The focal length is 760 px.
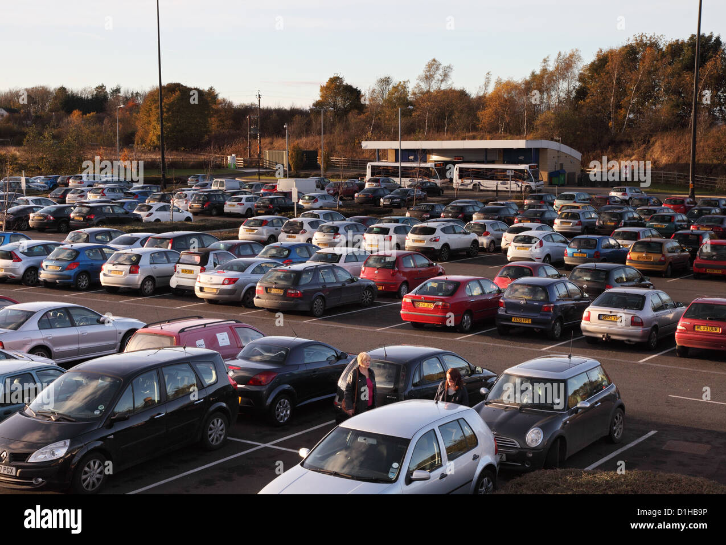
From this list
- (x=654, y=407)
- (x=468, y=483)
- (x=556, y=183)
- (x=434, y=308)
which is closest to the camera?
(x=468, y=483)

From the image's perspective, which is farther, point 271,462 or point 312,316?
point 312,316

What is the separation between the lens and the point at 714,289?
1017 inches

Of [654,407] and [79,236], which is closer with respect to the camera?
[654,407]

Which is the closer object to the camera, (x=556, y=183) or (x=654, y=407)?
(x=654, y=407)

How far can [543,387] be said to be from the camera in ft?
34.6

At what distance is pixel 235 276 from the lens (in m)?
22.2

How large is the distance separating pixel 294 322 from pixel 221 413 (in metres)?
9.48

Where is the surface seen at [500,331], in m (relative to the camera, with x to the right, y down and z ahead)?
(3.38, 1.45, 18.83)

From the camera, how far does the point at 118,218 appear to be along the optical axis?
40.6 m

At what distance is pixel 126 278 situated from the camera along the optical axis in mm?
23525

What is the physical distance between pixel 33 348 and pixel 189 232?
1218 centimetres

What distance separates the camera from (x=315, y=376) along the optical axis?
41.8 ft

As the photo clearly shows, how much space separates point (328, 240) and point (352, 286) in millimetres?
9337

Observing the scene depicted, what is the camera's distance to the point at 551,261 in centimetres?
3008

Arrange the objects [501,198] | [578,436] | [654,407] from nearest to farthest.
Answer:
[578,436] → [654,407] → [501,198]

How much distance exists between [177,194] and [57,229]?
1309 centimetres

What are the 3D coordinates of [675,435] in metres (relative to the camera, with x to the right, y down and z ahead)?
(4.73, 2.47, 11.57)

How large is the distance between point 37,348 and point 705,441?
1210cm

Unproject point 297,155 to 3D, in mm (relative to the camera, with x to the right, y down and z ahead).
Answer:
(-6621, -11832, 77335)

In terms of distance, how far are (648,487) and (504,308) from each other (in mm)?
11329

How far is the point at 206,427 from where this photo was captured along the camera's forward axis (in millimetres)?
10687

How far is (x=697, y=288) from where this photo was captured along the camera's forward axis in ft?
85.9
